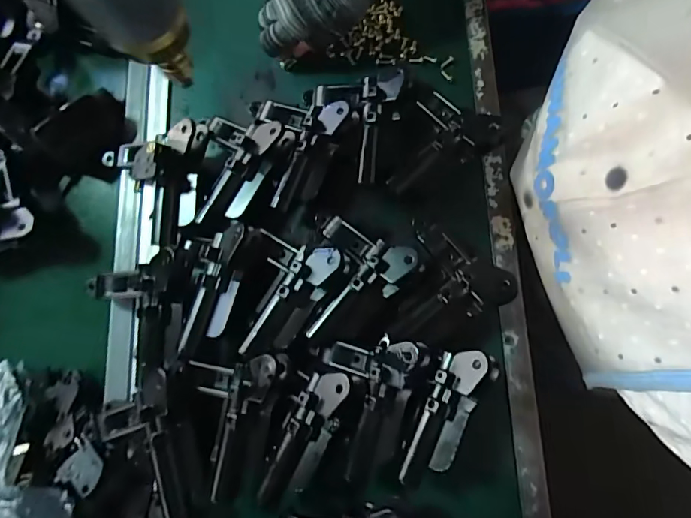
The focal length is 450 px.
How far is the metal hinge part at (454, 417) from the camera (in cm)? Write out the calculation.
Endpoints: (476, 349), (406, 487)
Actual size ≈ 10.0 cm
Size in pixels = √((476 − 406)² + (487 − 349)²) = 155 px
Distance from the camera = focal length × actual size ÷ size in pixels = 450 × 10.0 ÷ 155 = 29.0 cm
